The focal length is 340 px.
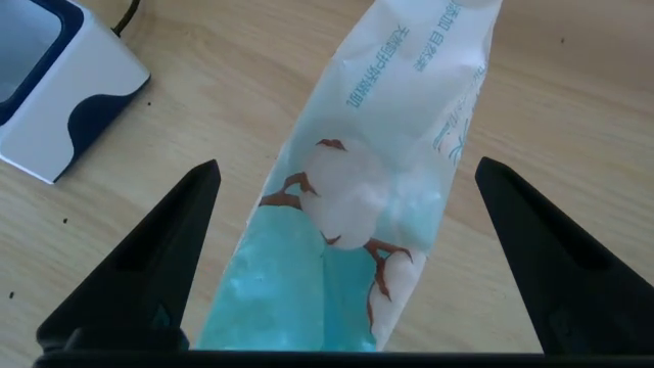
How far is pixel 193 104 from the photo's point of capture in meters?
0.265

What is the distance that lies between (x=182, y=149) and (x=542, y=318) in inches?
9.54

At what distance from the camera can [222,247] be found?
22.9 centimetres

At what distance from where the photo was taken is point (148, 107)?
0.876 ft

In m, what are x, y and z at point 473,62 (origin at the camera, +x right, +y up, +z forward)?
(0.067, 0.056, 0.152)

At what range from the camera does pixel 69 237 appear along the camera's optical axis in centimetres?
23.5

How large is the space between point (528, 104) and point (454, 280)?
149 millimetres

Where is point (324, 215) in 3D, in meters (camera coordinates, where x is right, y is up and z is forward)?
(-0.001, -0.011, 0.130)

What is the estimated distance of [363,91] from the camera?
0.473 ft

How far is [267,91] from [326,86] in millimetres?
134

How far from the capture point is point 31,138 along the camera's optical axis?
206 mm

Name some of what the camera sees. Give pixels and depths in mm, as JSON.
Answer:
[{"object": "pack", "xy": [358, 204], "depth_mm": 136}]

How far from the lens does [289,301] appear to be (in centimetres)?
11.6

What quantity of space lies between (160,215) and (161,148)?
0.189 m

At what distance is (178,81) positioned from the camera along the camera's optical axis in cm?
27.3

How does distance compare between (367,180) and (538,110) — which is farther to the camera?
(538,110)

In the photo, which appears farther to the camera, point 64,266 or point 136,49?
point 136,49

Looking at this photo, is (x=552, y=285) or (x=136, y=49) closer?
(x=552, y=285)
